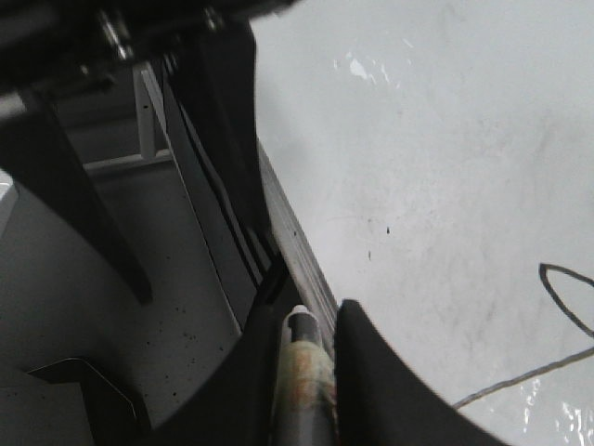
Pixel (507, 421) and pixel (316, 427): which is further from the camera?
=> Pixel (507, 421).
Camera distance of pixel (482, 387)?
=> 0.243 m.
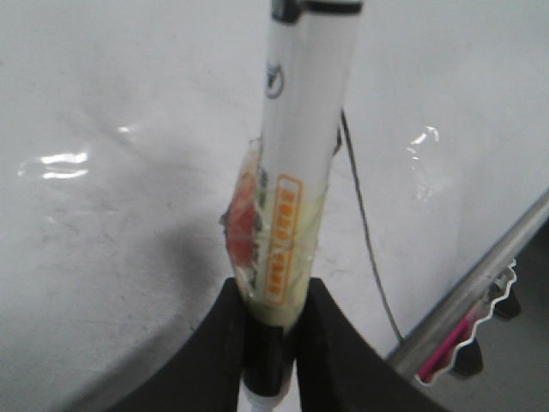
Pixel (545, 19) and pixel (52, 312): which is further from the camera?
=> Pixel (545, 19).
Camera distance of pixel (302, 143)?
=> 0.069 m.
